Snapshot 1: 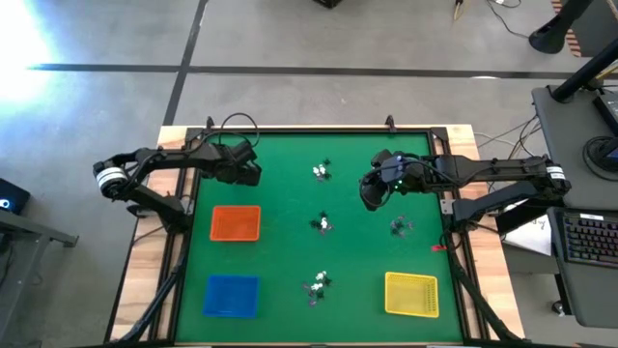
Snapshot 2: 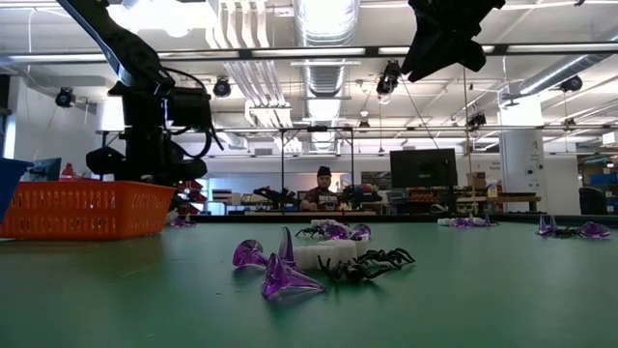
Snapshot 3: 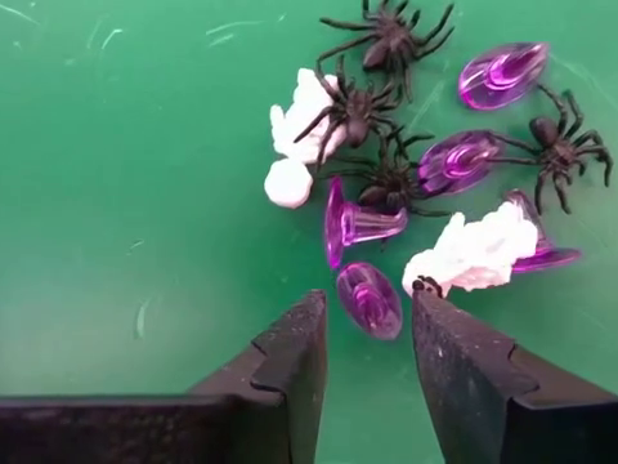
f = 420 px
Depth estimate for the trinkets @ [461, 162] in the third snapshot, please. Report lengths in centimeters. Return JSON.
{"answer_cm": 10.9}

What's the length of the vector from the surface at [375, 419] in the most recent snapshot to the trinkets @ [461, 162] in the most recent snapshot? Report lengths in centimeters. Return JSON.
{"answer_cm": 7.9}

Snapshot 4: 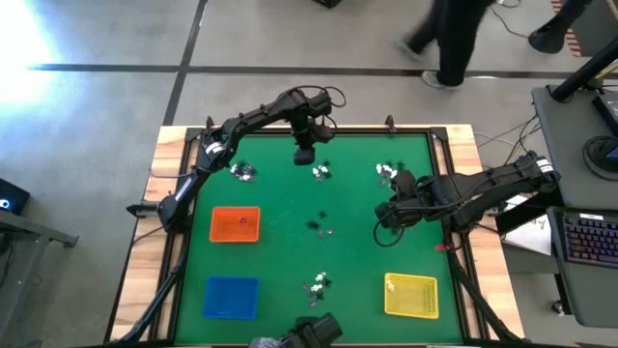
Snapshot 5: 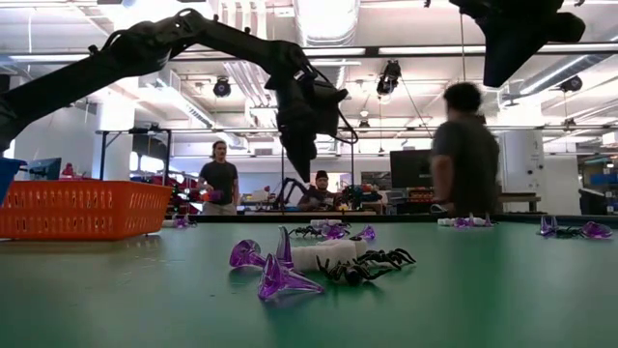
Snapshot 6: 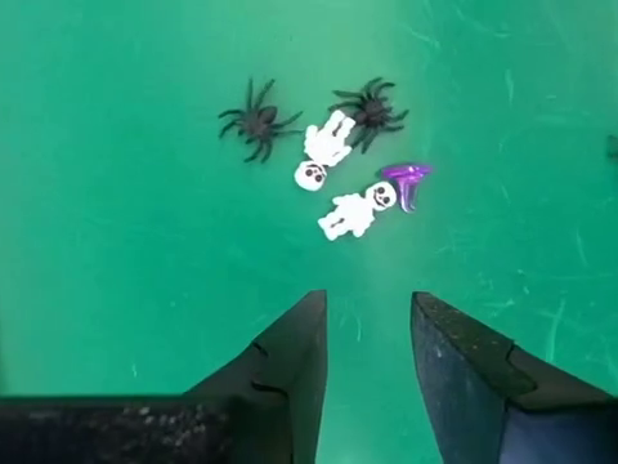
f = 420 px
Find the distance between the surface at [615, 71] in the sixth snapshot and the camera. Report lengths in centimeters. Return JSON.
{"answer_cm": 20.2}

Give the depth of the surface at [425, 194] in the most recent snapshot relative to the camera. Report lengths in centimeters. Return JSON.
{"answer_cm": 19.4}

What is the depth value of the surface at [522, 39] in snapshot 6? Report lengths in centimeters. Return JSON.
{"answer_cm": 19.2}

